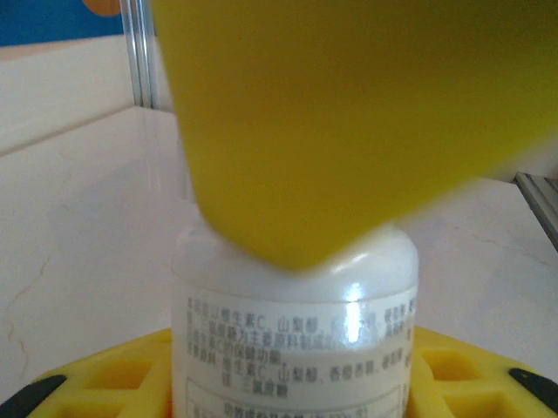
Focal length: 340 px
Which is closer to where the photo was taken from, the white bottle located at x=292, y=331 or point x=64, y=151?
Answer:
white bottle located at x=292, y=331
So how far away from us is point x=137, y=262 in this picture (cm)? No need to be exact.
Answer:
32
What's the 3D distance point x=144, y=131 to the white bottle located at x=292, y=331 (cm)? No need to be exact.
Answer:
60
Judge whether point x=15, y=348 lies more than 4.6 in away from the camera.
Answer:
Yep.
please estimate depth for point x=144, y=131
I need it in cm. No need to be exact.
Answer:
58
